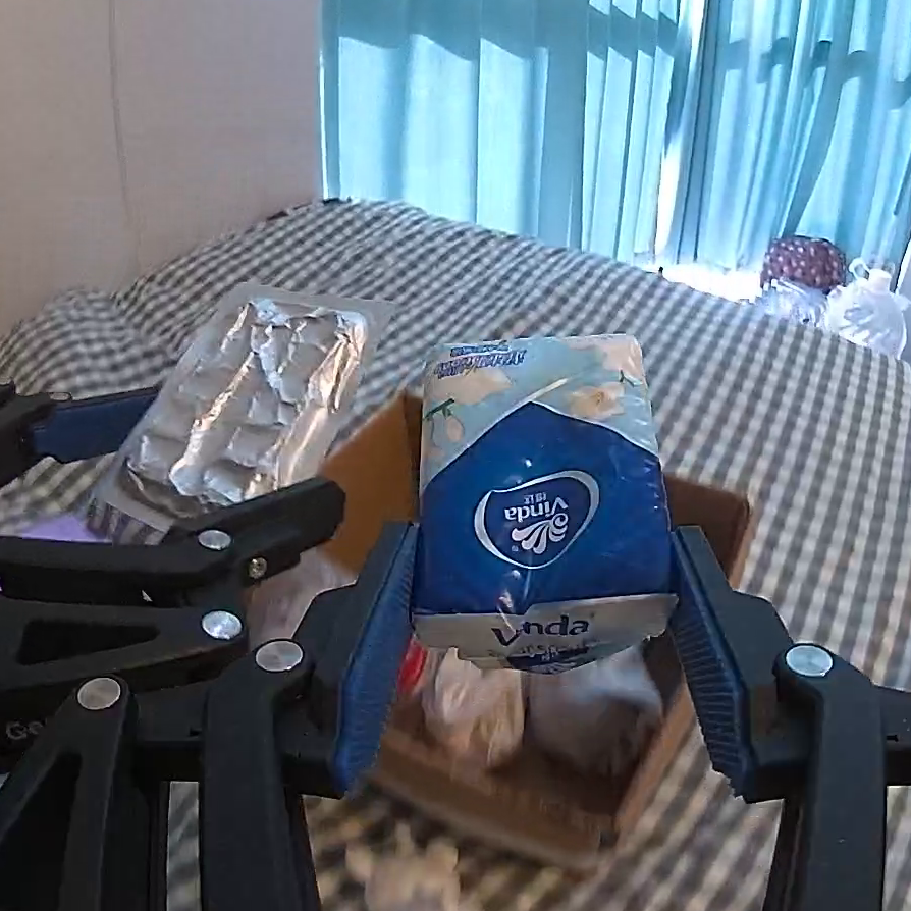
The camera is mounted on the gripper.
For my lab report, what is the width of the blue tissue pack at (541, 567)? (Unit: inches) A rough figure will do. 2 inches
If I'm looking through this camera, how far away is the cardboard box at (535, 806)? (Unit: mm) 183 millimeters
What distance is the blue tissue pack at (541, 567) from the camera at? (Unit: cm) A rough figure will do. 11 centimeters
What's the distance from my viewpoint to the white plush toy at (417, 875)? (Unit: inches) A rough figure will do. 8 inches
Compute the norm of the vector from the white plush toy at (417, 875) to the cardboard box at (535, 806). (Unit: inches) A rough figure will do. 3 inches
